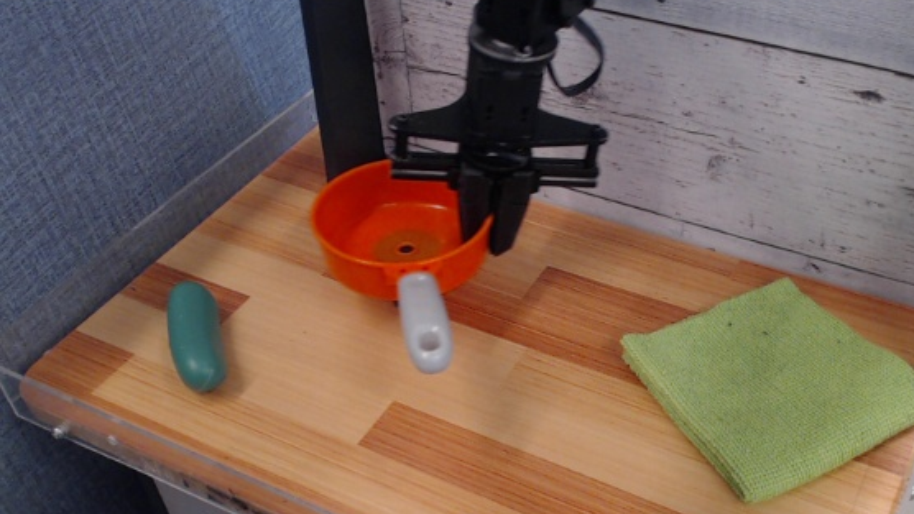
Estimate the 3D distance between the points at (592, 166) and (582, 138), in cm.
2.1
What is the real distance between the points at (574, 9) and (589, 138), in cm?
6.3
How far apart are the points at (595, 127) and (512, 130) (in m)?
0.046
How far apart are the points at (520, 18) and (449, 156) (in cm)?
8.0
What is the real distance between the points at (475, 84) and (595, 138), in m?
0.063
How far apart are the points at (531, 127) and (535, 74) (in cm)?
2.6
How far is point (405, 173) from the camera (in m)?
0.472
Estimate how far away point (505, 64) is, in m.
0.425
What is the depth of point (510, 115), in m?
0.451
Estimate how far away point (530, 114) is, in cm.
45.2
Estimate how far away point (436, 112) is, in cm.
46.7
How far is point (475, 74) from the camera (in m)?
0.449
